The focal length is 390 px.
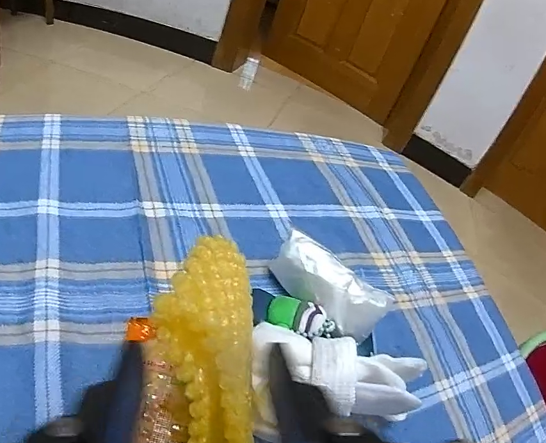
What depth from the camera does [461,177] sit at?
175.5 cm

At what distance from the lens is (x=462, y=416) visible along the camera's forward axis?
0.204 m

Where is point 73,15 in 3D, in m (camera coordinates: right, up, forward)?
(-1.034, 1.171, 1.746)

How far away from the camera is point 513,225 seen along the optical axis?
1.803m

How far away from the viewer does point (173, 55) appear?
176.7 cm

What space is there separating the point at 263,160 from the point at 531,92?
1.707m

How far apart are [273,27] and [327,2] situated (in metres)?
0.348

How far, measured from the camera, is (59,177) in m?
0.228

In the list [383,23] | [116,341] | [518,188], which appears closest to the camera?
[116,341]

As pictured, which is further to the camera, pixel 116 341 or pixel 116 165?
pixel 116 165

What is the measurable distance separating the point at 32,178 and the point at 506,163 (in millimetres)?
2185

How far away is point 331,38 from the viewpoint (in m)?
1.871

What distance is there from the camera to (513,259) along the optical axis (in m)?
1.560

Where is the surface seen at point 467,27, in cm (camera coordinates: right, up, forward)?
(84.0, 81.1, 135.6)

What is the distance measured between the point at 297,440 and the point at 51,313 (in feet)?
0.462

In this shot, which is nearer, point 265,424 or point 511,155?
point 265,424

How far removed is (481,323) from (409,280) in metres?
0.075

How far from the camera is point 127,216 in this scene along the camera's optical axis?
0.225 metres

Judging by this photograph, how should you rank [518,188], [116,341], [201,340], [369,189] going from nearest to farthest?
1. [201,340]
2. [116,341]
3. [369,189]
4. [518,188]

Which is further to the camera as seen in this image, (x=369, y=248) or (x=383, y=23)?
(x=383, y=23)

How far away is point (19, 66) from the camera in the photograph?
132.6 cm

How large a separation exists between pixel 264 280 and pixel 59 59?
1.707m

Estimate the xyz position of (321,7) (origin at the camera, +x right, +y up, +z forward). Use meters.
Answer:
(0.286, 1.101, 1.809)
